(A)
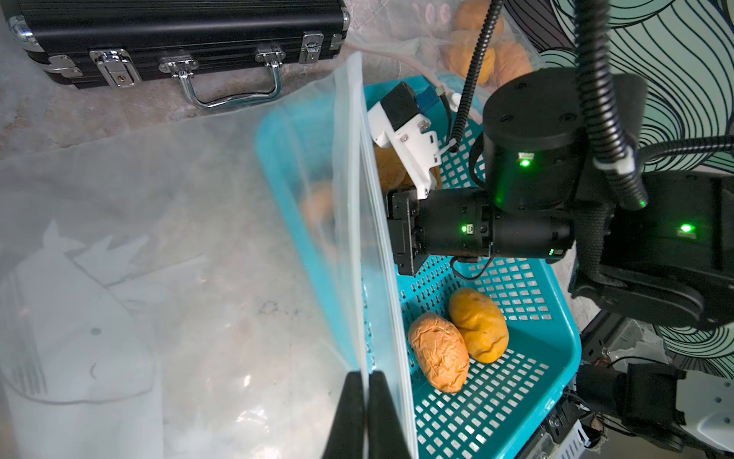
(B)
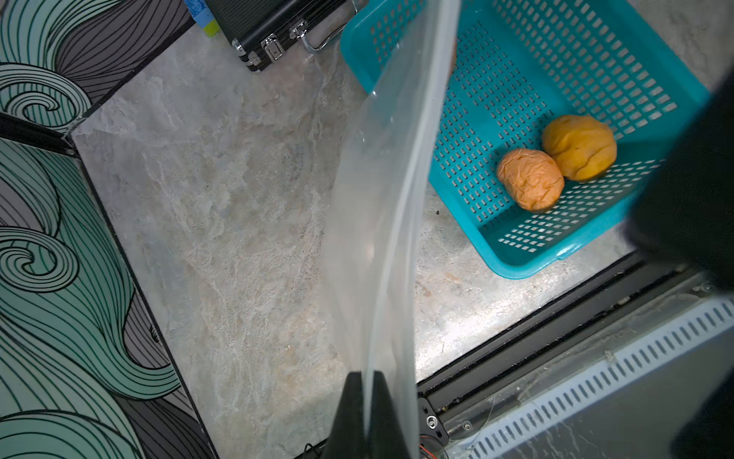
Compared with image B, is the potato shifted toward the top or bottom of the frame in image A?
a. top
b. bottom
b

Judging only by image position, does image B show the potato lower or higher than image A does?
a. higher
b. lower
a

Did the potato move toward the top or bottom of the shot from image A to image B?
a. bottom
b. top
b

